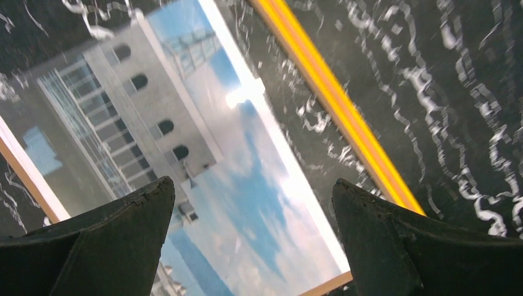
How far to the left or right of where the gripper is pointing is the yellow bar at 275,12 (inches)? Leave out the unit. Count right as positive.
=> 0.9
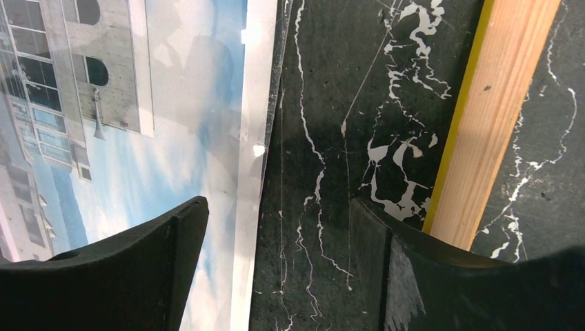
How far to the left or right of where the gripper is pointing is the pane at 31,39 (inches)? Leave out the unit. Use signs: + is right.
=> -6.5
